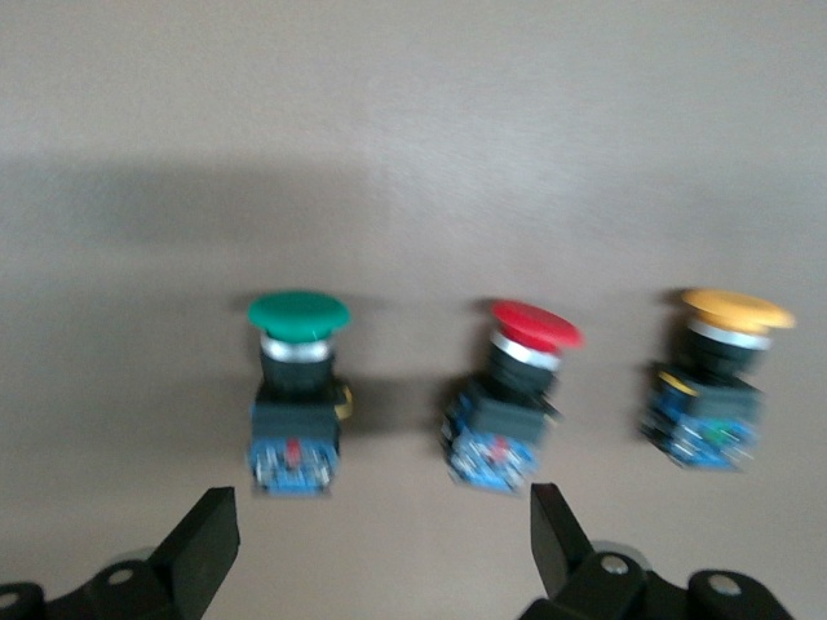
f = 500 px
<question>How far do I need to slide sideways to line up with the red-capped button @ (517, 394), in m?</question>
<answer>It's 0.054 meters right.</answer>
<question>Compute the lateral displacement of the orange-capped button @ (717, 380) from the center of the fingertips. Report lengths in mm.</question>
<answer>About 147 millimeters right.</answer>
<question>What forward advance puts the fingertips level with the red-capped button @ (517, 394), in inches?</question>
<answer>Close to 1.9 inches.</answer>
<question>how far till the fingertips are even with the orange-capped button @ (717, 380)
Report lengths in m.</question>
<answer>The orange-capped button @ (717, 380): 0.061 meters.</answer>
